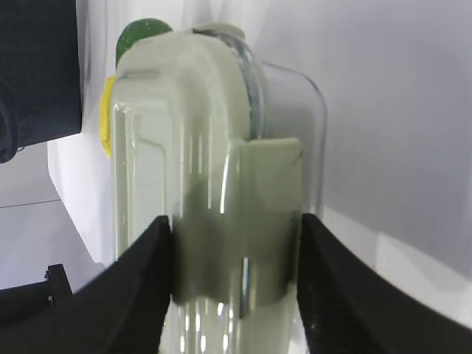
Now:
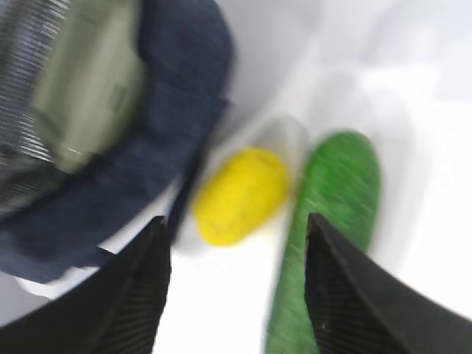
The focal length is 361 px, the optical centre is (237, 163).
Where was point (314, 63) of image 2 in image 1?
out of view
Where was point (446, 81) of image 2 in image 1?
out of view
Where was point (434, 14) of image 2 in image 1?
out of view
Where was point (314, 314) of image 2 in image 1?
on the gripper
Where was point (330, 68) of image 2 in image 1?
out of view
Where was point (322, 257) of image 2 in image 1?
on the gripper
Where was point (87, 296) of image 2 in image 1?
on the gripper
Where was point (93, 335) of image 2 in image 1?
on the gripper
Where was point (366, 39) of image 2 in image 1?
out of view
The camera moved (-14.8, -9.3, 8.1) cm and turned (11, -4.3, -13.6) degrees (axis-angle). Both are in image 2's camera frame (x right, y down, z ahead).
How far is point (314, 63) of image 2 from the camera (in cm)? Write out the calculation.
Match in image 1: out of view, so can't triangulate
Depth ≈ 34.2 cm
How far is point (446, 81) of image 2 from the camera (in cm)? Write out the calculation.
Match in image 1: out of view, so can't triangulate
Depth ≈ 22.7 cm
